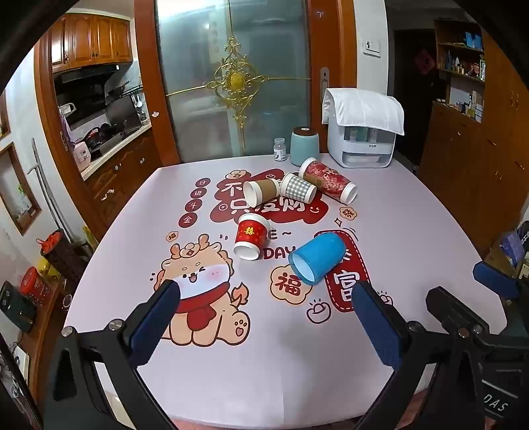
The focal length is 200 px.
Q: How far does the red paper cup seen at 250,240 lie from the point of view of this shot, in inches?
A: 15.8 in
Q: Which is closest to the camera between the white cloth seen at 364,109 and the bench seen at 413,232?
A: The bench
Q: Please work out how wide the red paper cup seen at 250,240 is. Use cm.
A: 6.3 cm
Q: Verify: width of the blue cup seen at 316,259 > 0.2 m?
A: No
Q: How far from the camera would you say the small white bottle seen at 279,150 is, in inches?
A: 29.9 in
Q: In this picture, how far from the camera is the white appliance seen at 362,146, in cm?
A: 64.5 cm
